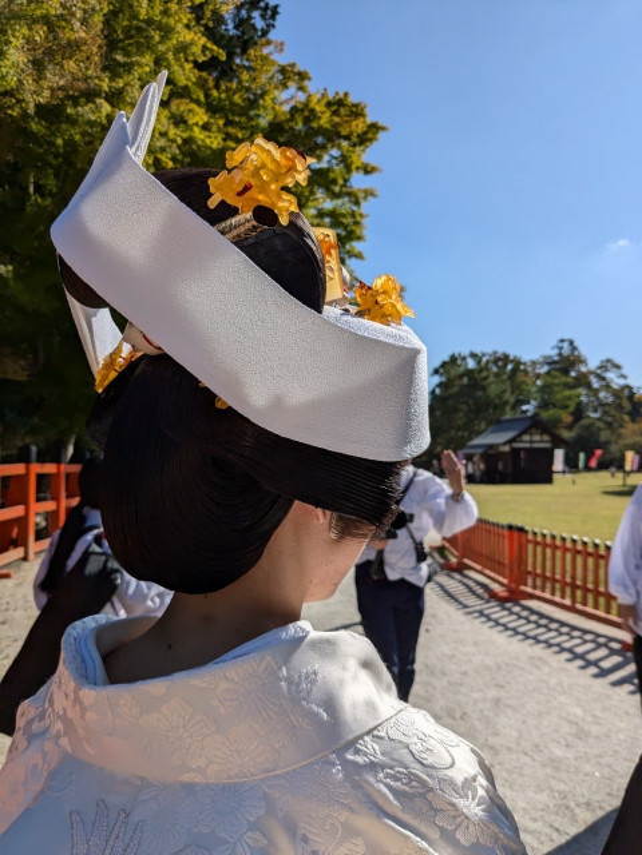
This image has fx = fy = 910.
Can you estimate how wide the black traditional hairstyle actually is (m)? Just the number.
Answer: 0.246
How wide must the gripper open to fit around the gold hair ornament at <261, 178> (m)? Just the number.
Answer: 0.083
